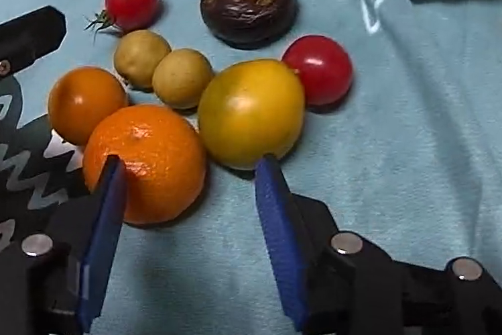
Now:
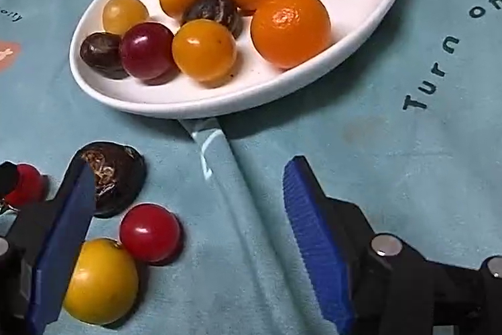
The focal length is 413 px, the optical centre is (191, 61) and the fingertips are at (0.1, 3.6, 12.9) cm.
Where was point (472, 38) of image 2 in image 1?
out of view
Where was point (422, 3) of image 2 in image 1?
out of view
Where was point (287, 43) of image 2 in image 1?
out of view
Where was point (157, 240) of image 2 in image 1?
[330, 77]
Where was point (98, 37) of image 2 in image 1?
out of view
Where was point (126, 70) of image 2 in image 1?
out of view
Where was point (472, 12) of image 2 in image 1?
out of view
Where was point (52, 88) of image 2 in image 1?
out of view
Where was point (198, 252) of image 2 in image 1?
[365, 103]
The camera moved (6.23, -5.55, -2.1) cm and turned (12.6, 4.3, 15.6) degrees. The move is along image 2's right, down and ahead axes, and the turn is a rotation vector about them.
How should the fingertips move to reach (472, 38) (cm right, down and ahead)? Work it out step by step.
In image 1: out of view, so can't triangulate
Estimated depth ≈ 17.7 cm
Right of the camera ≈ 14.5 cm
Down from the camera ≈ -1.2 cm
From the fingertips = (right, down, depth) − fingertips = (14.5, -1.2, 17.7) − (0.1, 3.6, 12.9) = (14.4, -4.8, 4.8) cm
Between the fingers? no
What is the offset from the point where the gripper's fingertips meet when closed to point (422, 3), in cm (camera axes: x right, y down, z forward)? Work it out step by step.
In image 1: out of view, so can't triangulate
Estimated depth ≈ 21.6 cm
Right of the camera ≈ 13.7 cm
Down from the camera ≈ -3.5 cm
From the fingertips = (right, down, depth) − fingertips = (13.7, -3.5, 21.6) − (0.1, 3.6, 12.9) = (13.6, -7.1, 8.7) cm
Between the fingers? no
